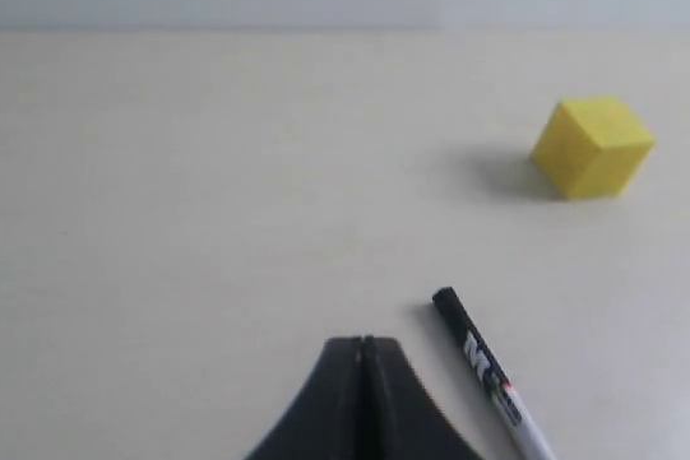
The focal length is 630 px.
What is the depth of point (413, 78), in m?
0.62
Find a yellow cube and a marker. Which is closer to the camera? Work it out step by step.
Yellow cube: at (594, 143), depth ≈ 49.0 cm
Marker: at (537, 452), depth ≈ 34.8 cm
Compare the depths: 34.8 < 49.0
Closer: marker
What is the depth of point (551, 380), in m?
0.40
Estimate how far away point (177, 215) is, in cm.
43.5
